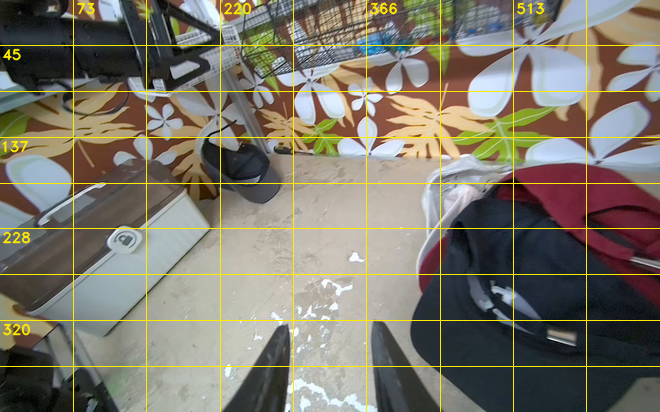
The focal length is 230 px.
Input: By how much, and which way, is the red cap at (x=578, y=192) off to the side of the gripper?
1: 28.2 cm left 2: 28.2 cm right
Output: 2: 28.2 cm right
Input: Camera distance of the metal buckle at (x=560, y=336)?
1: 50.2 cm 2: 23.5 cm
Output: 2: 23.5 cm
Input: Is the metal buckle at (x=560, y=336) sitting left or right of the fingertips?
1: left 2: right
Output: 2: right
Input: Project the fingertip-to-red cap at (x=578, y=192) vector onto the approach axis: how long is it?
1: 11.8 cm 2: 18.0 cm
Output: 2: 18.0 cm
